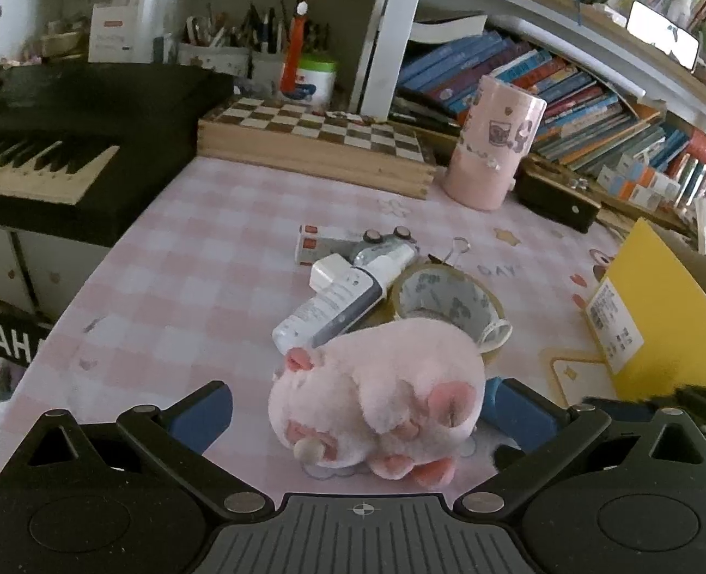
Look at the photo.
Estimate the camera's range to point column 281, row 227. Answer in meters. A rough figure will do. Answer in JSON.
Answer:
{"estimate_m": 0.37}
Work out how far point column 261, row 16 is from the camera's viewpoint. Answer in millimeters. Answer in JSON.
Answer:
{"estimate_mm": 619}
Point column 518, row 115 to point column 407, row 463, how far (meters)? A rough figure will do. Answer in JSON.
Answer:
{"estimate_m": 0.41}
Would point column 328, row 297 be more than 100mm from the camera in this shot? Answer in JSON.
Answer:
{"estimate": true}
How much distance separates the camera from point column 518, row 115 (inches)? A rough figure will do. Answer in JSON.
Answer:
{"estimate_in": 17}
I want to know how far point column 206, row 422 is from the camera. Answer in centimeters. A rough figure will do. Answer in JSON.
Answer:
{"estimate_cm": 11}
